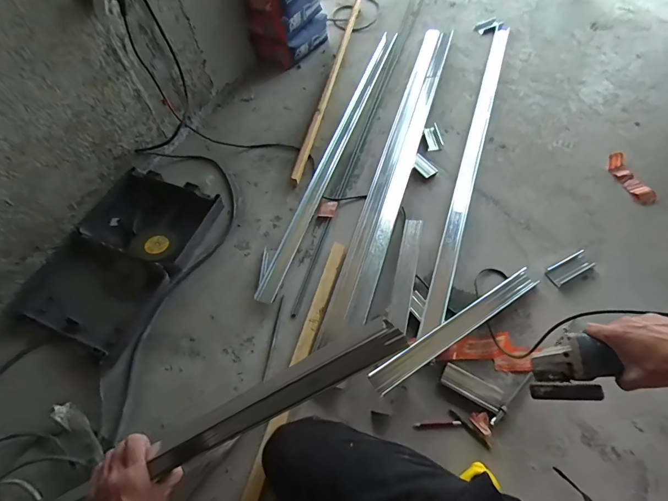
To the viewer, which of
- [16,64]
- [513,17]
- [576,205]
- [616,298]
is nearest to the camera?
[16,64]

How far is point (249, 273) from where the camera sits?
37.19 inches

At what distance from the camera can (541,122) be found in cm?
120.4

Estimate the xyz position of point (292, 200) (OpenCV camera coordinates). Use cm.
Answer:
(-12.1, -14.7, 107.1)

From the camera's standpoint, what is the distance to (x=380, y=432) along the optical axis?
756 millimetres

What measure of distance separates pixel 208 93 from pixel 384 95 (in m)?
0.601

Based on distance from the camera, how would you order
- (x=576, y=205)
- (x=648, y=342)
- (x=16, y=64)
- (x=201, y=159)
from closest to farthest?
(x=648, y=342) → (x=16, y=64) → (x=576, y=205) → (x=201, y=159)

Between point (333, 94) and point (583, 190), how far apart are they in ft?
2.758

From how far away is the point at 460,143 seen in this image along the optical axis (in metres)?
1.149

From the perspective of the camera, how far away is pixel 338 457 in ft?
1.874

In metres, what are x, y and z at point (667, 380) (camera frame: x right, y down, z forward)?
(0.429, 0.168, 0.473)

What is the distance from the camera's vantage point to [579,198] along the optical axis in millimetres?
1027

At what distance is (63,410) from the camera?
0.766m

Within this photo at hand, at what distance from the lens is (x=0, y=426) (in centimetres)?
76.2

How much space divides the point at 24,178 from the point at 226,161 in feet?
1.627

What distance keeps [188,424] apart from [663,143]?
150.0 centimetres

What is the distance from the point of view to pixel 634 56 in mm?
1299

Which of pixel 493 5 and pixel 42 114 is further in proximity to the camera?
pixel 493 5

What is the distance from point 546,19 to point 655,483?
4.965 feet

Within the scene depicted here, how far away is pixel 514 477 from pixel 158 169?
117.8 cm

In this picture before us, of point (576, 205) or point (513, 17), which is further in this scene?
point (513, 17)

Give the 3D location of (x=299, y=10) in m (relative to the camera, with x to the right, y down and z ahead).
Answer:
(-0.119, -0.820, 1.256)
